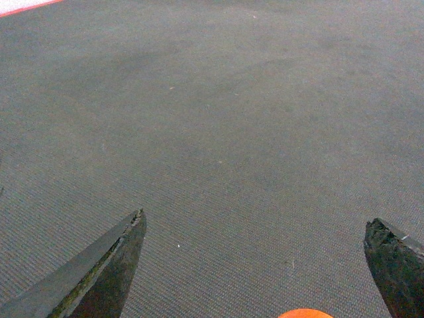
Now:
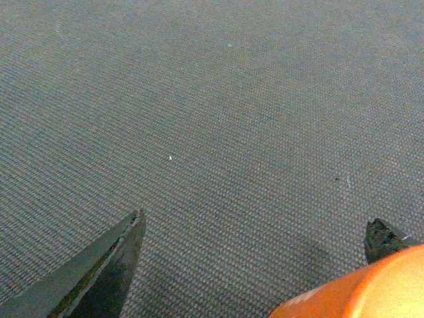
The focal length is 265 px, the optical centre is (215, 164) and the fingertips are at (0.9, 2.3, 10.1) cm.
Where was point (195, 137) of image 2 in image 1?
[195, 231]
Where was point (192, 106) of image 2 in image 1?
[193, 208]
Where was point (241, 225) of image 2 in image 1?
[223, 293]
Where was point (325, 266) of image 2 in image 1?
out of view
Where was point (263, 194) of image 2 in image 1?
[237, 272]
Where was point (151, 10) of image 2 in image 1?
[167, 133]
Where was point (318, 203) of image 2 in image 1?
[273, 278]
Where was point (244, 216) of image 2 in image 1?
[225, 287]
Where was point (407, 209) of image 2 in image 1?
[329, 283]
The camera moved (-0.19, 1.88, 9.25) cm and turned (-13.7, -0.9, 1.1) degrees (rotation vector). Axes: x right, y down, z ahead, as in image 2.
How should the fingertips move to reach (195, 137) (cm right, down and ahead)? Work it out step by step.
Match in image 1: (195, 231)
Lens distortion: small
With the camera's turn undone = (195, 231) rotated by (13.7, 0.9, -1.1) degrees = (200, 167)
Shift in y = 167 − 137 = 30 px
Pixels from centre = 167 − 164 = 3 px
Depth = (focal length × move down − pixels from centre × move ahead) / shift = (265 × 1.88 − 3 × 9.25) / 30 = (498.2 − 27.75) / 30 = 470.45 / 30 = 15.7 cm
Right of the camera = (x − centre x) × depth / focal length = (195 − 215) × 15.7 / 265 = -1.2 cm
Down from the camera = (y − centre y) × depth / focal length = (137 − 164) × 15.7 / 265 = -1.6 cm
From the fingertips = (right, down, depth) − fingertips = (-1.2, -1.6, 15.7) − (0.9, 2.3, 10.1) = (-2.1, -3.9, 5.6) cm
Between the fingers? no
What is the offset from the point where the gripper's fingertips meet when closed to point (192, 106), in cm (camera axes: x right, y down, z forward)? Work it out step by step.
Match in image 1: (193, 208)
Lens distortion: small
With the camera's turn undone = (193, 208) rotated by (13.7, 0.9, -1.1) degrees = (198, 145)
Shift in y = 145 − 106 = 39 px
Pixels from centre = 145 − 164 = -19 px
Depth = (focal length × move down − pixels from centre × move ahead) / shift = (265 × 1.88 − (-19) × 9.25) / 39 = (498.2 − (-175.75)) / 39 = 673.95 / 39 = 17.3 cm
Right of the camera = (x − centre x) × depth / focal length = (192 − 215) × 17.3 / 265 = -1.5 cm
Down from the camera = (y − centre y) × depth / focal length = (106 − 164) × 17.3 / 265 = -3.8 cm
From the fingertips = (right, down, depth) − fingertips = (-1.5, -3.8, 17.3) − (0.9, 2.3, 10.1) = (-2.4, -6.1, 7.2) cm
Between the fingers? no
